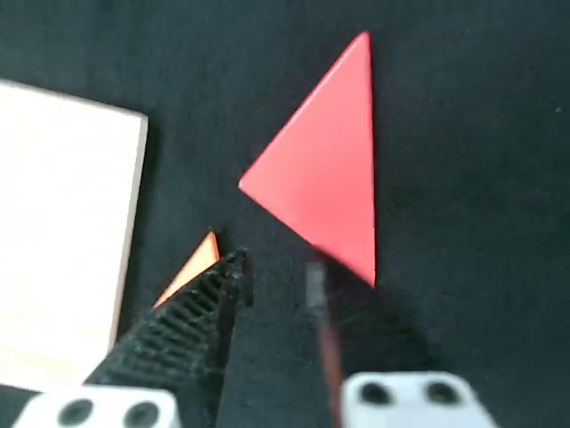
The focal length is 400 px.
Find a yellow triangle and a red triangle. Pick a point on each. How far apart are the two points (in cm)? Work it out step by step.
Yellow triangle: at (207, 254), depth: about 15.3 cm
Red triangle: at (312, 177), depth: about 15.3 cm
Gap in the image plane: about 4.9 cm
Depth gap = 15.3 - 15.3 = 0.0 cm
Distance = sqrt(gap in the image plane^2 + depth gap^2) = sqrt(4.9^2 + 0.0^2) = 4.9 cm
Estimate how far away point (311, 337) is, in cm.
17.4
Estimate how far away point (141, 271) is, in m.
0.16
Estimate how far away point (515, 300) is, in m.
0.17
